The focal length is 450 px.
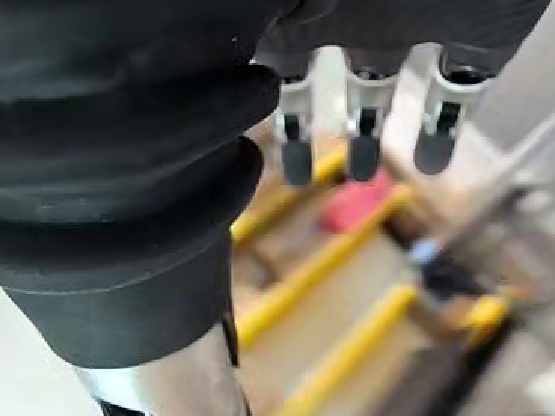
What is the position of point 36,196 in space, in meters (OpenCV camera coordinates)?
(-0.032, -0.001, 0.062)

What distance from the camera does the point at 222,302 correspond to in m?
0.154

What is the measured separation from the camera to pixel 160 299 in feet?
0.438

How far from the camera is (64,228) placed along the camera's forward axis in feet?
0.227

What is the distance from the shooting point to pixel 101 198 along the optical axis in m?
0.069

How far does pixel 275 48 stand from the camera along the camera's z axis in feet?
0.289

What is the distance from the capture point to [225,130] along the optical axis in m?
0.062

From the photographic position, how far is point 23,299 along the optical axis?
0.133 m

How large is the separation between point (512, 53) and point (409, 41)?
0.027 metres

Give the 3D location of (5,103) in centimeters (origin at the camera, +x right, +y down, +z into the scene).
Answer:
(-3.0, -1.1, 5.1)

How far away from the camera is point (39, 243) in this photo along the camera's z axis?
68mm

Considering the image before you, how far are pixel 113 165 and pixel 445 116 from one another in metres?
0.101

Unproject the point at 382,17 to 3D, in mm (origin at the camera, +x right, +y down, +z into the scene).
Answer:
(17, -31, 75)

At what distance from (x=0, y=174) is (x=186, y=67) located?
0.99 inches

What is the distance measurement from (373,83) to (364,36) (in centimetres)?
3.9

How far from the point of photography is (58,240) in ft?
0.227

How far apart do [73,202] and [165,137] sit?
0.77 inches

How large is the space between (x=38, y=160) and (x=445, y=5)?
0.062 metres
